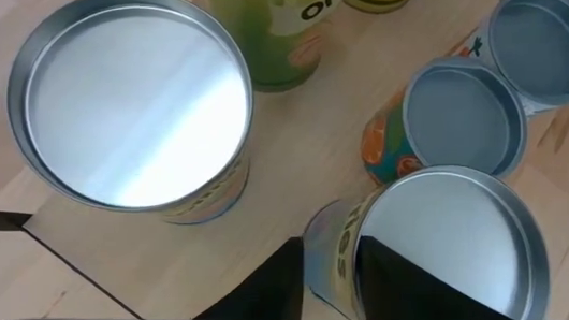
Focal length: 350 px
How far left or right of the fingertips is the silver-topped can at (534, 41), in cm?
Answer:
right 10.7 cm
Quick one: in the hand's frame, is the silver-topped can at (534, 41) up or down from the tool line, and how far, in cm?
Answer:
up 6.6 cm
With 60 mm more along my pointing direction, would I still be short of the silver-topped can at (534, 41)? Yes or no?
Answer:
yes
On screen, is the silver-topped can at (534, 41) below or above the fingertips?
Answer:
above
